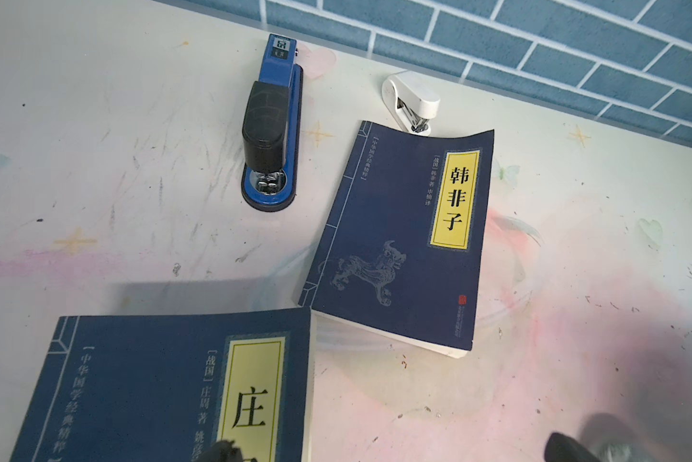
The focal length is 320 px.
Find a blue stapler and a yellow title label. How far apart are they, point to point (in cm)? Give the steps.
Blue stapler: at (273, 105), depth ≈ 22.6 cm
Yellow title label: at (462, 163), depth ≈ 28.8 cm
Offset across the image ≈ 14.7 cm
Depth offset = 28.8 - 22.6 = 6.2 cm
Straight-line distance = sqrt(offset across the image^2 + depth offset^2) = sqrt(14.7^2 + 6.2^2) = 16.0 cm
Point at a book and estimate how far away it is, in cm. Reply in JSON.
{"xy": [395, 269], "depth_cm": 25.4}
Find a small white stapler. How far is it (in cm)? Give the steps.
Location: (410, 101)
Edge pixels: (387, 77), (428, 120)
Size in pixels = sqrt((428 - 387)^2 + (120 - 77)^2) = 59 px
Real size ≈ 6.0 cm
Distance from the camera = focal length * real size / size in pixels = 320 * 6.0 / 59 = 32.5 cm
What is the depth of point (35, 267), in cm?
20.4
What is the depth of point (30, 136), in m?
0.23
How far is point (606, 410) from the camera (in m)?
0.27
